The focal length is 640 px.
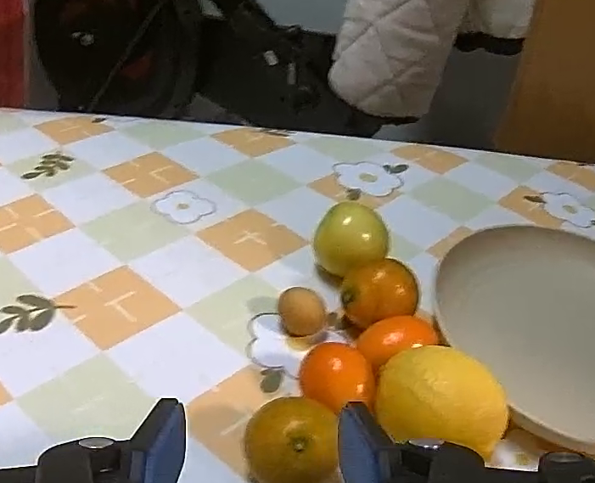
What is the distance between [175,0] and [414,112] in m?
0.552

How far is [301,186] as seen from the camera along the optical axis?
0.483 metres

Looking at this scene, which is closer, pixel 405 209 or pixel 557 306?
pixel 557 306

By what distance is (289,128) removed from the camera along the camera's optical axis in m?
1.214

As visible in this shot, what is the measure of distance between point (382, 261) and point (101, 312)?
0.522ft

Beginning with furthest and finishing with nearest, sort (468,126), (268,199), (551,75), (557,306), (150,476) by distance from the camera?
(468,126)
(551,75)
(268,199)
(557,306)
(150,476)

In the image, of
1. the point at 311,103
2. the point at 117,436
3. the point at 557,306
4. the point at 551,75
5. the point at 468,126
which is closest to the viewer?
the point at 117,436

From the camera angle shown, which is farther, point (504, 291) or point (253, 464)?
point (504, 291)

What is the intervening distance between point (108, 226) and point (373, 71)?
58.1cm

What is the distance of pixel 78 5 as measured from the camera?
49.74 inches

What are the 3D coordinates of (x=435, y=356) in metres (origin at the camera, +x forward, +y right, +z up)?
(0.277, 0.062, -0.051)

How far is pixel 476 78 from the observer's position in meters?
1.299

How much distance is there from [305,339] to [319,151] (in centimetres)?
22.9

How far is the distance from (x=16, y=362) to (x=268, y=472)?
0.149 metres

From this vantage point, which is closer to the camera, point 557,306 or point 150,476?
point 150,476

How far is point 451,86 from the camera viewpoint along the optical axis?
1.339m

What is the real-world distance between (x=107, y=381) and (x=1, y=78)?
0.947 meters

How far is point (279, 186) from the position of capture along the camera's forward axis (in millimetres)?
479

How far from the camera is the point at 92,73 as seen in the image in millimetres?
1330

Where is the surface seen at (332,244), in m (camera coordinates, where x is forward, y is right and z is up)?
(0.374, 0.020, -0.001)

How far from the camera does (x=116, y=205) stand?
1.409 feet

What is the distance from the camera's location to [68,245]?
38.6cm

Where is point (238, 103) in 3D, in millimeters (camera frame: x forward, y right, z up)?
(1275, -120, 281)
